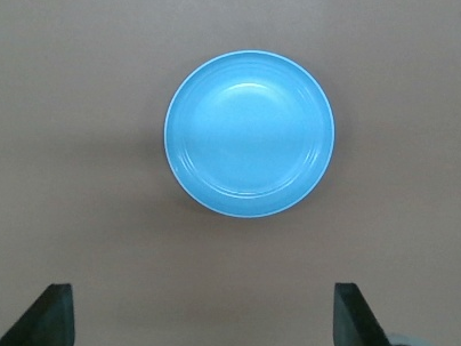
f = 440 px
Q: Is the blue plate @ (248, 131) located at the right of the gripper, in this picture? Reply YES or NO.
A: YES.
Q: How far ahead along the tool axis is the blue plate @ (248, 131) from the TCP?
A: 37.1 centimeters.
